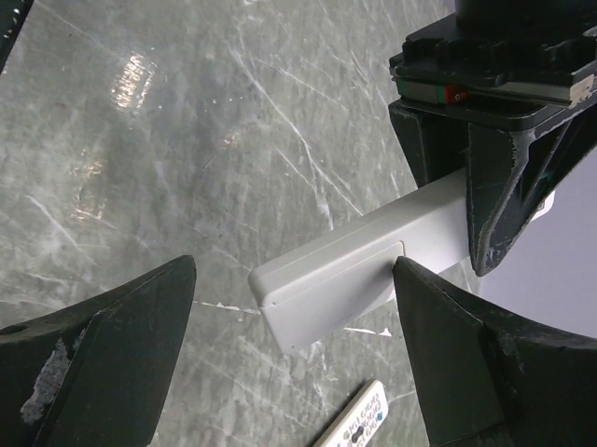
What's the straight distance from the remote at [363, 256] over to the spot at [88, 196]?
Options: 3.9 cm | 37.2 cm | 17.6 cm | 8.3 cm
17.6 cm

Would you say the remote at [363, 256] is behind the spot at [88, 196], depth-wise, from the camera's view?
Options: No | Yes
No

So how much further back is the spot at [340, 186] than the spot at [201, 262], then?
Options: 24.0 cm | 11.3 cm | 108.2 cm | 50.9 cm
11.3 cm

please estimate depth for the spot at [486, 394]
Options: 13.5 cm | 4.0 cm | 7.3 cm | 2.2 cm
7.3 cm

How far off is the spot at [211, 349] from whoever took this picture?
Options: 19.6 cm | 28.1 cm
28.1 cm

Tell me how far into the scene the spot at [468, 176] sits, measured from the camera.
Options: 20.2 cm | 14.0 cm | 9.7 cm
14.0 cm

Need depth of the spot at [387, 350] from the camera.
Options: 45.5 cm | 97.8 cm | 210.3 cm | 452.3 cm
45.5 cm

